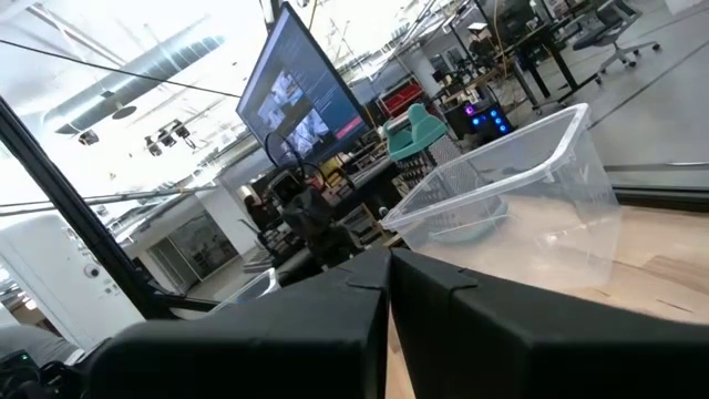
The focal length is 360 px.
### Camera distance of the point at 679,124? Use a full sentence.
The camera is separated from the point at 679,124 by 8.4 ft.

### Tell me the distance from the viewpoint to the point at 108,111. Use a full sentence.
The picture puts the point at 108,111 at a depth of 12.5 ft.

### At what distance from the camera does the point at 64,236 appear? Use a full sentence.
The distance from the camera to the point at 64,236 comes out to 12.4 ft.

